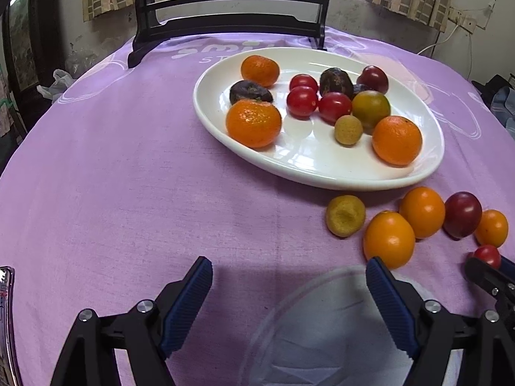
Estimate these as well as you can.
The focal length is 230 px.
Operator: Along the camera's left-right direction, which way would the small yellow fruit located at x=345, y=215 have to move to get farther from the dark plum: right or left?
Robot: left
Operator: From the camera's viewpoint, would 'go right of the dark plum' be a good hint for finding the small yellow fruit located at x=345, y=215?
Robot: no
